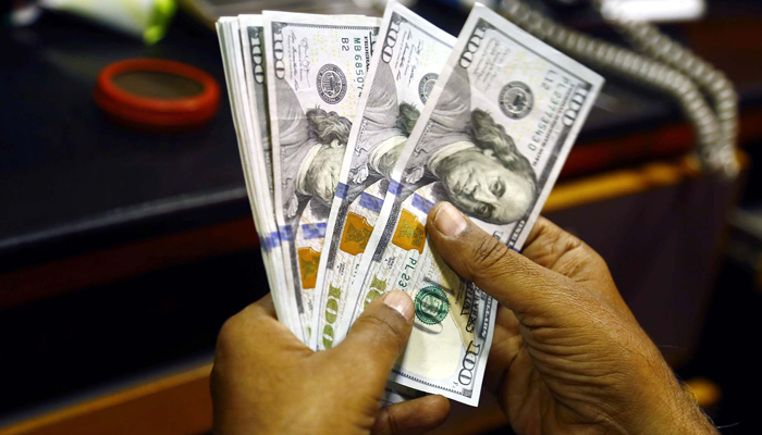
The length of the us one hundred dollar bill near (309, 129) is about 6 in.
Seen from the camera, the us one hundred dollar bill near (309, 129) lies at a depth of 16 in.
